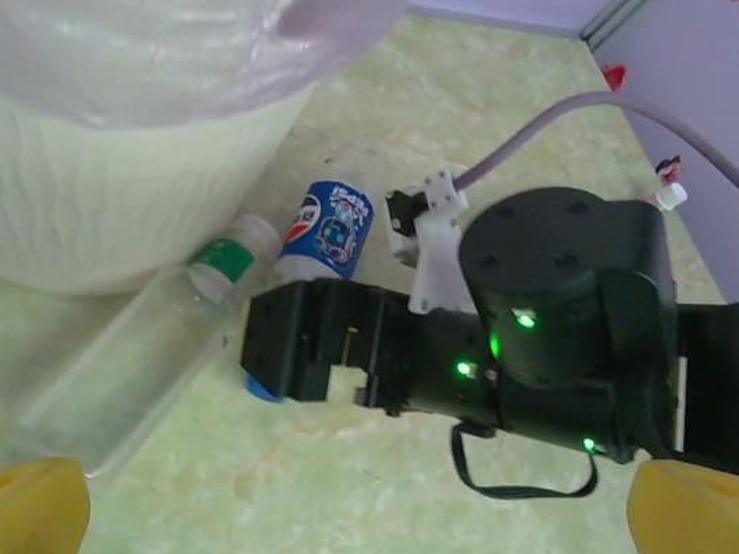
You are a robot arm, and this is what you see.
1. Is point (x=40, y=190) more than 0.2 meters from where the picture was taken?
yes
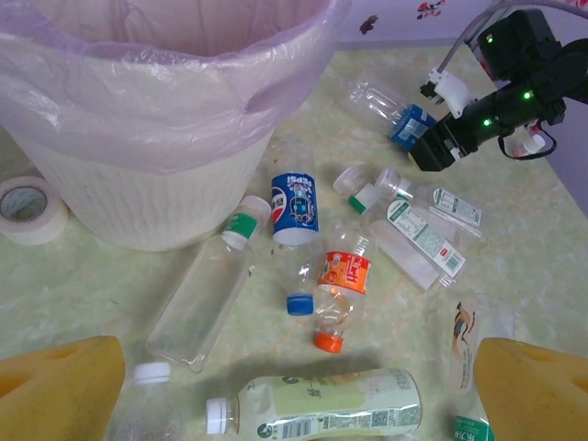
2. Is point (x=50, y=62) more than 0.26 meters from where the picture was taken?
no
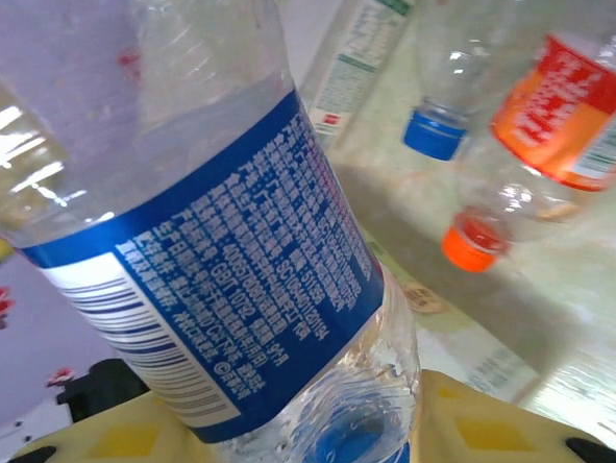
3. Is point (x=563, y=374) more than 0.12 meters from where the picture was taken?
yes
